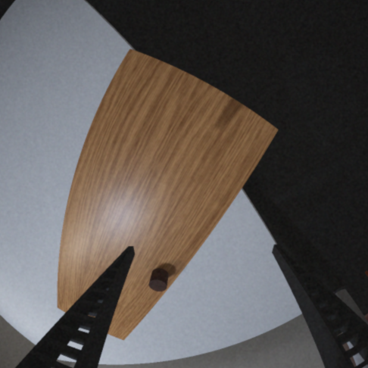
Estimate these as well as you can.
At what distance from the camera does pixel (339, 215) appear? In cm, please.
Roughly 113.7 cm
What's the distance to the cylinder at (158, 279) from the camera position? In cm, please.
Roughly 28.2 cm
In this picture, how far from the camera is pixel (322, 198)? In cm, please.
Roughly 110.5 cm
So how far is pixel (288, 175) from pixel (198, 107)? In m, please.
Roughly 1.067 m
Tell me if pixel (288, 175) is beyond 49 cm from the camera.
Yes
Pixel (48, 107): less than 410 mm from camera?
Yes
